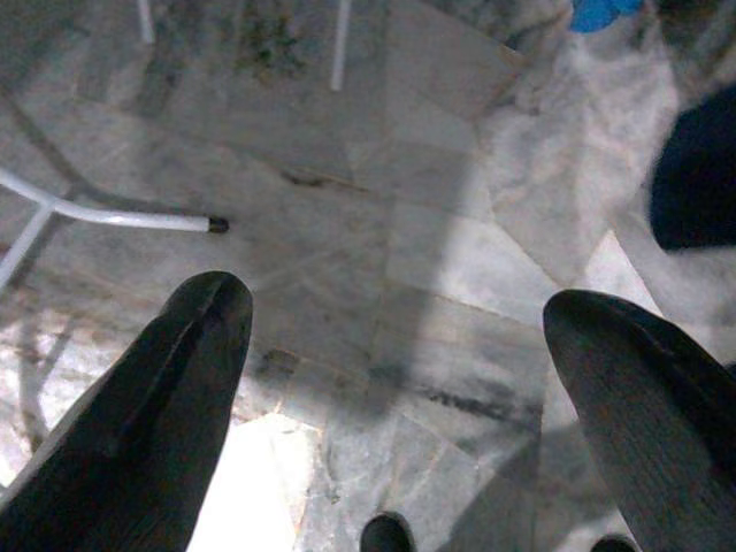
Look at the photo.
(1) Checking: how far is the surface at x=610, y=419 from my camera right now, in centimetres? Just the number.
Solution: 7.8
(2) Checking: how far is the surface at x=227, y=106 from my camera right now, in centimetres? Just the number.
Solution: 90.6
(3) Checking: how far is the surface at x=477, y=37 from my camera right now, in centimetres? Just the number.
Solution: 95.6
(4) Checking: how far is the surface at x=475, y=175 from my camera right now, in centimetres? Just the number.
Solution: 85.4
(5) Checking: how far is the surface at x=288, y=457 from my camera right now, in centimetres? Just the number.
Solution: 67.5
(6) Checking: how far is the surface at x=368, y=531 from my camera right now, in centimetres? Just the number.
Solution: 63.0
